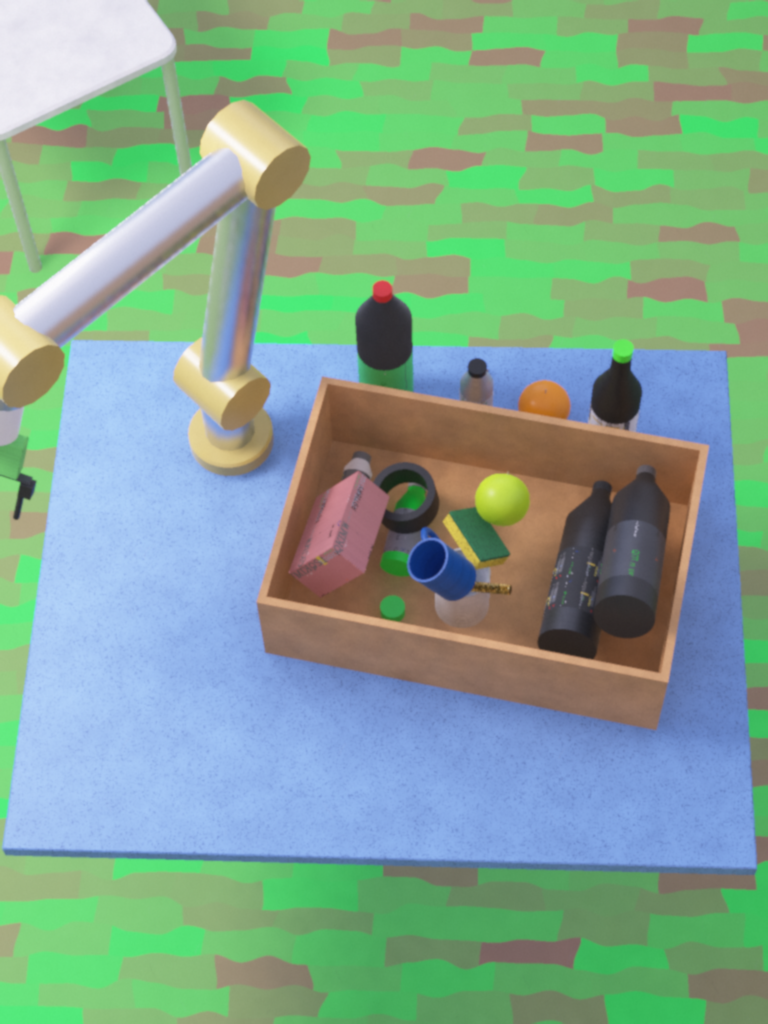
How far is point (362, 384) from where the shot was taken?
3052 millimetres

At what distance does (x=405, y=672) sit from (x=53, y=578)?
57.7cm

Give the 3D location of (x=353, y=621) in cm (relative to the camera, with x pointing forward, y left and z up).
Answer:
(285.3, 4.4, -15.7)

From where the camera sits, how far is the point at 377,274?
424.5 cm

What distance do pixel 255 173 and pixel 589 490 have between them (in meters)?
0.814

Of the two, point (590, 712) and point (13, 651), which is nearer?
point (590, 712)

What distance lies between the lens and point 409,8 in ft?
15.155

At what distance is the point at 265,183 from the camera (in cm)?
266.7

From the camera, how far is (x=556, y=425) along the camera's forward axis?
9.874 ft

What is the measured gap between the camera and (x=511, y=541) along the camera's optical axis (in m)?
3.100

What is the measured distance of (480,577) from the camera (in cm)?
302.8

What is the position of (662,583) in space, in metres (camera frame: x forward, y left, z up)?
(3.058, -0.429, -0.110)

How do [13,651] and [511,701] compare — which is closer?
[511,701]

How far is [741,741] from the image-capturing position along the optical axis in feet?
9.610

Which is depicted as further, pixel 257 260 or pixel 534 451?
pixel 534 451

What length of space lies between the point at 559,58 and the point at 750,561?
4.409 feet

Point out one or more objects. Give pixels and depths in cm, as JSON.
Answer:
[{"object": "bottle", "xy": [577, 579], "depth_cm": 291.3}, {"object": "mug", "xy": [441, 567], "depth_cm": 294.4}]

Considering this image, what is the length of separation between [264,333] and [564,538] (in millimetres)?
1363
